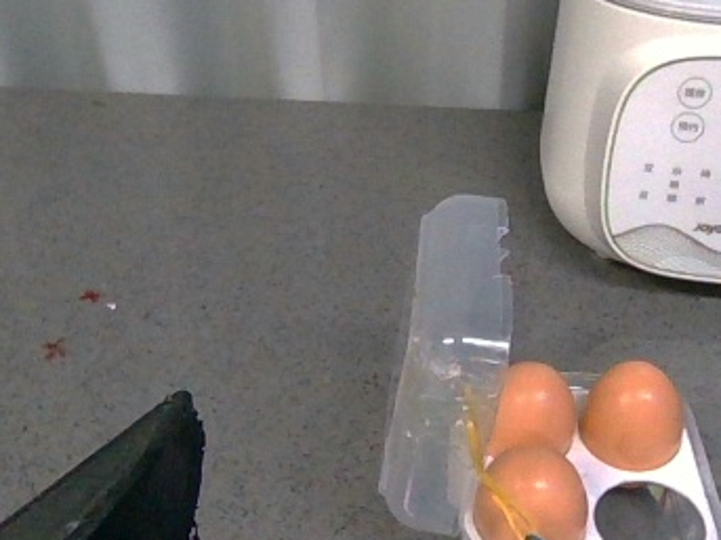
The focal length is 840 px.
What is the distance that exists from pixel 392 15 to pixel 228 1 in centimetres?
13.6

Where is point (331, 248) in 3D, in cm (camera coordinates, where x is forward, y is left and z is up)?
(53.9, 1.7, 1.3)

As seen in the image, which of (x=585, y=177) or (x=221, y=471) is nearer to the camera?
(x=221, y=471)

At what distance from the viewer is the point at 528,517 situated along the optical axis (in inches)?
11.17

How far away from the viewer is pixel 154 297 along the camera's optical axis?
0.500 metres

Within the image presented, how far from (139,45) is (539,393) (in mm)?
540

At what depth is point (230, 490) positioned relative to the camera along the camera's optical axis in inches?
14.76

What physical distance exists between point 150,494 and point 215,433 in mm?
324

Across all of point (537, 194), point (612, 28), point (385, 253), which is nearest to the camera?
point (612, 28)

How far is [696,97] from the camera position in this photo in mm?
404

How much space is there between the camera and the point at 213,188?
61.4cm

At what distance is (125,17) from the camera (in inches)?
28.58

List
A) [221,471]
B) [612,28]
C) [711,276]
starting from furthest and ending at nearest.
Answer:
[711,276] → [612,28] → [221,471]

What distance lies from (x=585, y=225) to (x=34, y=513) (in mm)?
430

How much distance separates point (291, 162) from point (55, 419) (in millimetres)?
289

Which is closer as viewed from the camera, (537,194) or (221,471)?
(221,471)

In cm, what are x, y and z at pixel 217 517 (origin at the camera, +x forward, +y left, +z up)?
(36.3, 5.9, -10.4)

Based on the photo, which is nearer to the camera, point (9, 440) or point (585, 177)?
point (9, 440)

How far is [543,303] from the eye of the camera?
485 millimetres

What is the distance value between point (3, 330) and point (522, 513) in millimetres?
319

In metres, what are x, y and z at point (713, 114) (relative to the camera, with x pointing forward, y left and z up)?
(0.406, -0.179, 0.079)

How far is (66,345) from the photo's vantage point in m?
0.466

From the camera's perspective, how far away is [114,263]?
1.748 feet
